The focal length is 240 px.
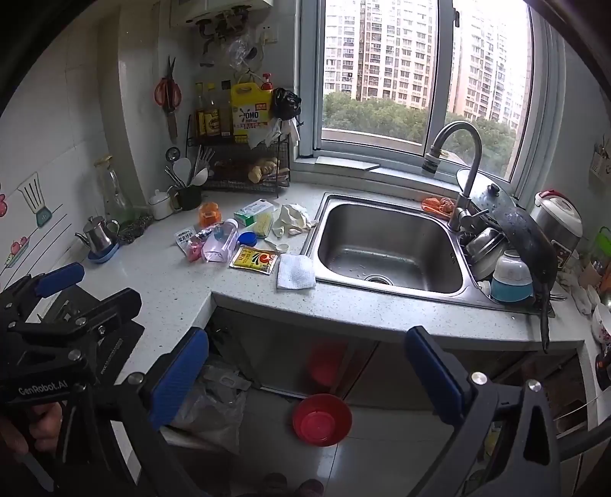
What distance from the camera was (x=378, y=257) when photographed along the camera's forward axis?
2.502 ft

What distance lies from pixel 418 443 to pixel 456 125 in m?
1.135

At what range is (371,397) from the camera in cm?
70.5

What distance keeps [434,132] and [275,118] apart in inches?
21.06

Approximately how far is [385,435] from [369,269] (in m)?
0.712

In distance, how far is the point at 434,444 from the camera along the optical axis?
67.3 centimetres

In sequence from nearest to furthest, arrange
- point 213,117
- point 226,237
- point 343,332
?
1. point 343,332
2. point 226,237
3. point 213,117

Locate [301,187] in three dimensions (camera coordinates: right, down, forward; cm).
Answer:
(-2.2, -24.4, 75.8)

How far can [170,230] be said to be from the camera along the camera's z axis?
1.896 feet

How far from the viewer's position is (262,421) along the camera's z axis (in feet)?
2.596

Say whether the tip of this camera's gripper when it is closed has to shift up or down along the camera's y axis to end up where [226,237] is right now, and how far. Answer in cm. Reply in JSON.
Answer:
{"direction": "up", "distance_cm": 8.7}

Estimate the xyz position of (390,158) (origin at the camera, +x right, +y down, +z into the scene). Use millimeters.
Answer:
(295, -367, 750)

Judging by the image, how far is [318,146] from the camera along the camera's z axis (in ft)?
2.532

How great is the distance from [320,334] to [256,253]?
21.6 centimetres

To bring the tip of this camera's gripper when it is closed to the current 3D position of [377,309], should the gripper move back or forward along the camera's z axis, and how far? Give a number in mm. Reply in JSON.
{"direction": "forward", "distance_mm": 269}

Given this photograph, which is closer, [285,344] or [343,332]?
[343,332]

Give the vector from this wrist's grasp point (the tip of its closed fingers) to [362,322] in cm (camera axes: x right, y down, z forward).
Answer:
(9.1, 6.7, 24.9)

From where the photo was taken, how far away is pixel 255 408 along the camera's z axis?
0.833 m

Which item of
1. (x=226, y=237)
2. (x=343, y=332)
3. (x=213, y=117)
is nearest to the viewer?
(x=343, y=332)

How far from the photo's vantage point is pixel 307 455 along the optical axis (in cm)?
68.8

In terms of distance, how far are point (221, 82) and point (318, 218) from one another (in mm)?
545

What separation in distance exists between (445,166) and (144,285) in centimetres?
99.9

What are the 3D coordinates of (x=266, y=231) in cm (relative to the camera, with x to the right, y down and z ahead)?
(-9.8, -7.0, 54.4)

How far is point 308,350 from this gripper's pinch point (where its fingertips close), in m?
0.419

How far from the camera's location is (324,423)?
76.8 centimetres

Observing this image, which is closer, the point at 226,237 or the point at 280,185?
the point at 226,237

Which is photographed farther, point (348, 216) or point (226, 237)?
point (348, 216)
